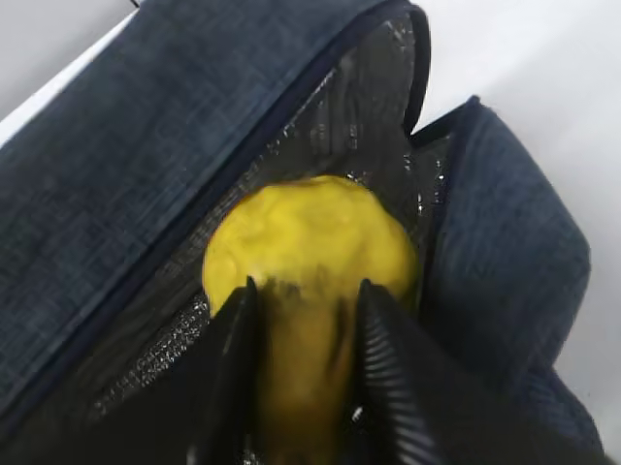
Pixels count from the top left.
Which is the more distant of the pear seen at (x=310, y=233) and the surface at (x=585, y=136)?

My answer is the surface at (x=585, y=136).

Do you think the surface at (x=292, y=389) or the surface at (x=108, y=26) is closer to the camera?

The surface at (x=292, y=389) is closer to the camera.

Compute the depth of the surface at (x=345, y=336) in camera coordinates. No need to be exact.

The depth is 11 centimeters.

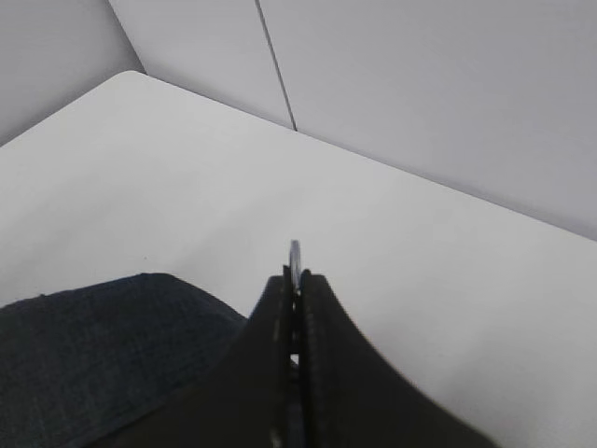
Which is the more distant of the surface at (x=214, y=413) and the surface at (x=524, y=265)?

My answer is the surface at (x=524, y=265).

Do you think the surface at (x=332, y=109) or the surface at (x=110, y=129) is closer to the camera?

The surface at (x=332, y=109) is closer to the camera.

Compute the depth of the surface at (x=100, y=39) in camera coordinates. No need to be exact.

The depth is 74 centimeters.

